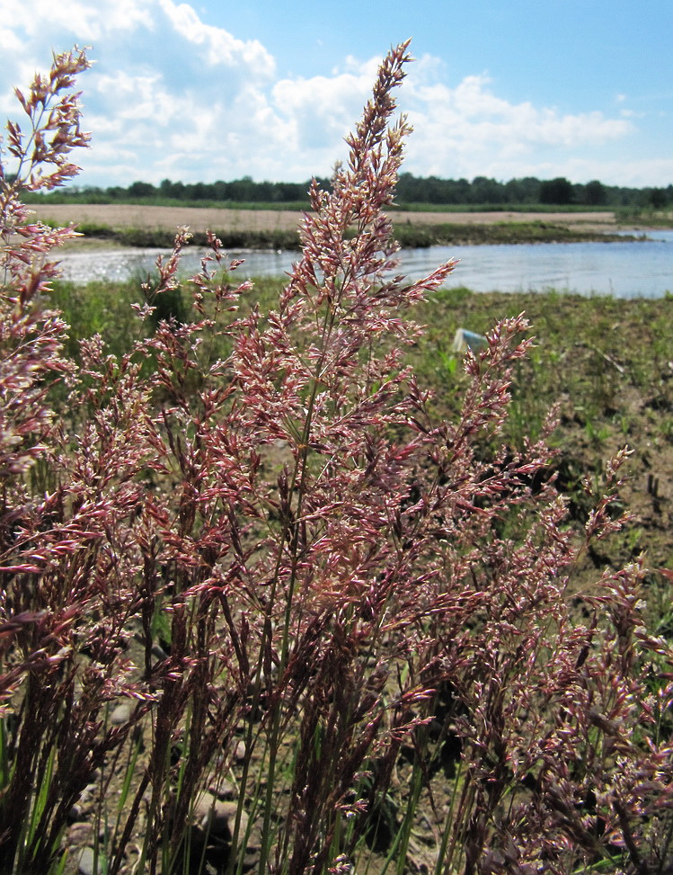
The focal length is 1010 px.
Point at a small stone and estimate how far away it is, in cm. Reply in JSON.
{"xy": [219, 817], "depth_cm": 90.4}
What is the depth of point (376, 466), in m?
0.862
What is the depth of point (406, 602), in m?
0.865
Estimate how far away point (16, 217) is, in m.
0.855
